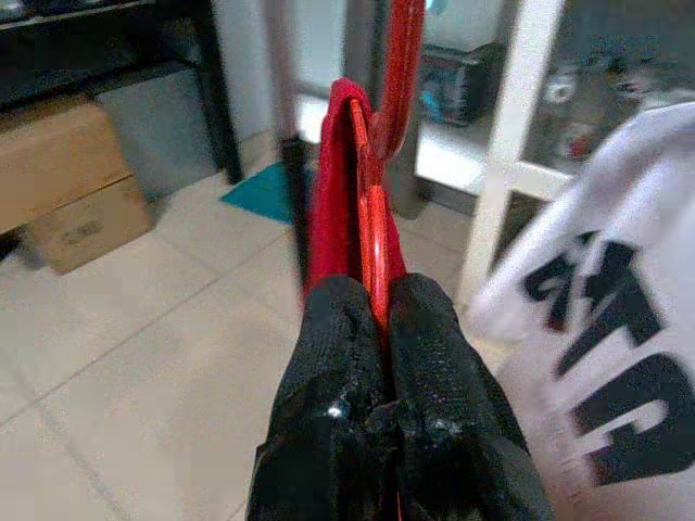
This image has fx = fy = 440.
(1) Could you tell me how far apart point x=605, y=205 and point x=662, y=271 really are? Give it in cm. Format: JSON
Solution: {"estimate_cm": 8.1}
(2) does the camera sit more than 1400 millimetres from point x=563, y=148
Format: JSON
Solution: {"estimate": false}
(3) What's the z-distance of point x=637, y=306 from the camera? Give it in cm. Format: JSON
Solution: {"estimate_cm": 30.4}
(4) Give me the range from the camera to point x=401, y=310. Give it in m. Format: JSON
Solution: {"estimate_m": 0.078}
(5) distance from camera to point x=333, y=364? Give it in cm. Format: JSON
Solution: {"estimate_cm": 6.5}
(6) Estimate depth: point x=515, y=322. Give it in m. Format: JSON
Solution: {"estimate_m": 0.466}
